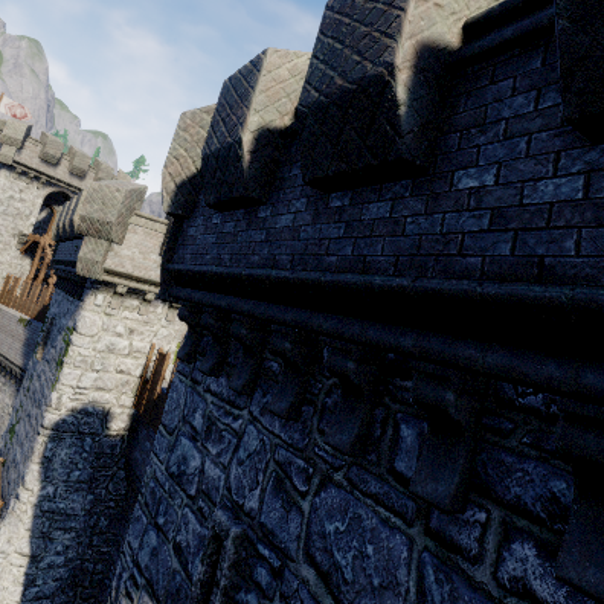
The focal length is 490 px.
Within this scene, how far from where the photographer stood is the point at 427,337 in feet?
10.5

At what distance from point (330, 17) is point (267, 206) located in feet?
6.97

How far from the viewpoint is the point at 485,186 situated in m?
2.94

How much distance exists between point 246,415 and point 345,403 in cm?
192

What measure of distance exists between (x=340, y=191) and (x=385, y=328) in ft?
4.67

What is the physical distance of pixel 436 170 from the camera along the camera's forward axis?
333 cm

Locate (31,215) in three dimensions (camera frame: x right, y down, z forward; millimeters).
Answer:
(-21027, -6964, 38324)

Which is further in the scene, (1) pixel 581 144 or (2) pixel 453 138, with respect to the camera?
(2) pixel 453 138

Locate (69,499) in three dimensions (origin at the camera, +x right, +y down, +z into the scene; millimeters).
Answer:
(-7424, 6168, 17037)

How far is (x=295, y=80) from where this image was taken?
560 cm

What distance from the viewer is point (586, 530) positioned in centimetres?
247

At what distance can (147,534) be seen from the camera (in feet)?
23.9

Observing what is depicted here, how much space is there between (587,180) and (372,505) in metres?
2.74

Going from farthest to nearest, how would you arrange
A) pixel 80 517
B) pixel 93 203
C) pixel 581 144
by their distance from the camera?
pixel 80 517
pixel 93 203
pixel 581 144

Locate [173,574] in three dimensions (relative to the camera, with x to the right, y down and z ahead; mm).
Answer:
(-1500, 3144, 6334)

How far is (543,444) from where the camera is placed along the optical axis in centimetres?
285

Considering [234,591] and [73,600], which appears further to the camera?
[73,600]

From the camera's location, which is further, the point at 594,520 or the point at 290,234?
the point at 290,234

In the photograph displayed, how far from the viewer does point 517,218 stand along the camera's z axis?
8.85 ft

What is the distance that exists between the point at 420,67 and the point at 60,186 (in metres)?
42.6

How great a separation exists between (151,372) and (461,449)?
15.1 m

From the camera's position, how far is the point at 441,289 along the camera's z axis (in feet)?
9.81

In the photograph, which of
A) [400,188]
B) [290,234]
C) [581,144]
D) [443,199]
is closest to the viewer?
[581,144]
